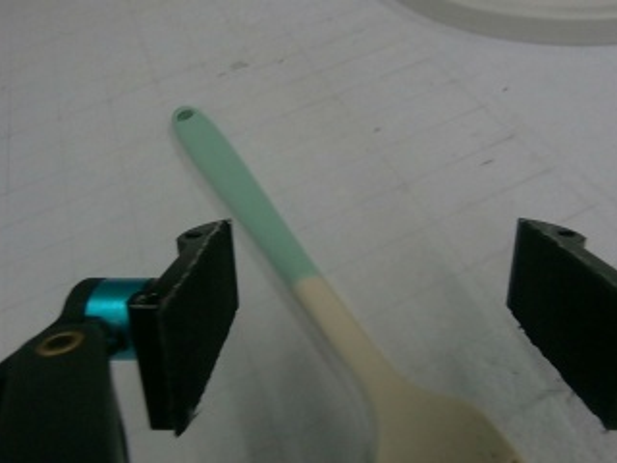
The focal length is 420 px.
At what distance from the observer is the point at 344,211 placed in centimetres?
14.2

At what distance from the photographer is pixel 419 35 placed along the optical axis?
0.637 feet

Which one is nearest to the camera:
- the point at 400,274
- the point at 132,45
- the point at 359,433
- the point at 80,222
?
the point at 359,433

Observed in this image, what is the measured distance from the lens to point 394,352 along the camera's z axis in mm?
112

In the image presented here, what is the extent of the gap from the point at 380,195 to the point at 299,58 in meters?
0.093

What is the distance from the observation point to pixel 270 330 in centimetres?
12.2

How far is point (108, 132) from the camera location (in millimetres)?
188

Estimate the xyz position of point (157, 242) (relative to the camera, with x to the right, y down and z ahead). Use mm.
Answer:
(-52, 4, 148)

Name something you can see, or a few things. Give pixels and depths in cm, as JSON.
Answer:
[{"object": "utensil", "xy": [253, 197], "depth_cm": 15.0}]

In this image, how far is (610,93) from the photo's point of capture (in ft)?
0.507

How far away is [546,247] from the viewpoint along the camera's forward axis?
0.081 metres

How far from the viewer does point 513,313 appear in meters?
0.111

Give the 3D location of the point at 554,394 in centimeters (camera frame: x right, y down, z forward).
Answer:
(6.0, 4.0, 9.9)

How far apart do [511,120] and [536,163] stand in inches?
0.89

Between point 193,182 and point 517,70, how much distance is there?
14.0 cm

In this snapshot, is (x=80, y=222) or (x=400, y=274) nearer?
(x=400, y=274)

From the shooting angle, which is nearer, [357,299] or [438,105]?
[357,299]

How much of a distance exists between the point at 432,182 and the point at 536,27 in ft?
0.319
